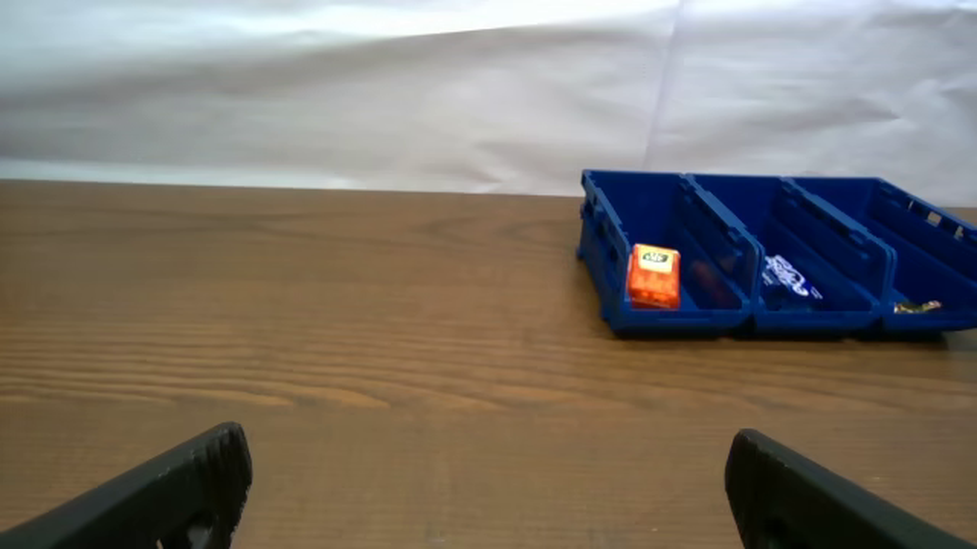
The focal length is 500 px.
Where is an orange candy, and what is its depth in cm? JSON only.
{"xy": [652, 264], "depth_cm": 39.4}
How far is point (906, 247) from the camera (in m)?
0.44
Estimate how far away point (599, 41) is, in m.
0.52
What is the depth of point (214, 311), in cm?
40.0
